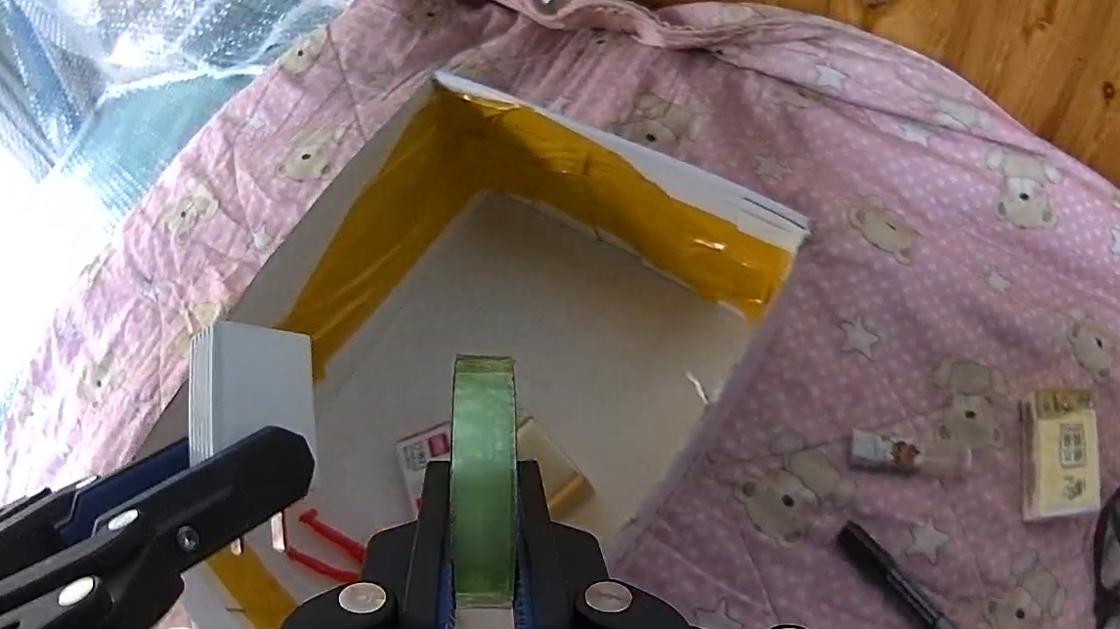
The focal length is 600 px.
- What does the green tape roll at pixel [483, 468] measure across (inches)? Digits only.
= 0.4
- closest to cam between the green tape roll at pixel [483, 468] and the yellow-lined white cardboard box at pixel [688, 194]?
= green tape roll
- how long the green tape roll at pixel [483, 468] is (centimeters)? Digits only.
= 4.7
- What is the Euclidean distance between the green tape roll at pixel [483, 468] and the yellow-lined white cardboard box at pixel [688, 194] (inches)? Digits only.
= 8.5
